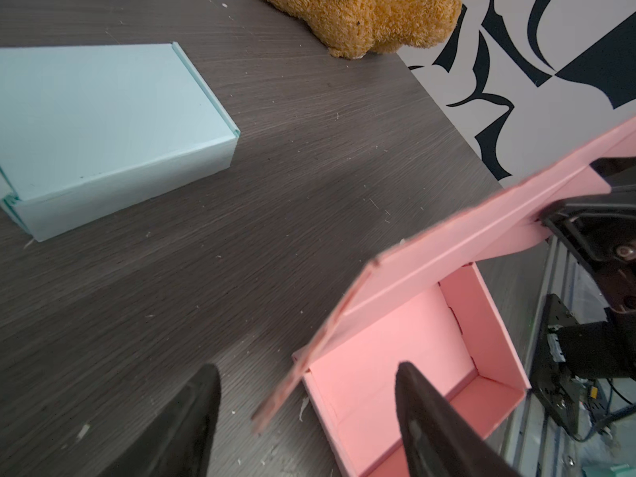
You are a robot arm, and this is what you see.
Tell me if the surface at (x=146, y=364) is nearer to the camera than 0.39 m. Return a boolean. true
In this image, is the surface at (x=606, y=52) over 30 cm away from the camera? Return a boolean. true
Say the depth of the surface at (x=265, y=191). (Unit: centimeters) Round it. 27 cm
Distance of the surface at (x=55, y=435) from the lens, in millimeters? 137 mm
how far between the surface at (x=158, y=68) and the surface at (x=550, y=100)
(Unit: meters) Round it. 0.67 m
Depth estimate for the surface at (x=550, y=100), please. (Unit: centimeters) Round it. 52 cm
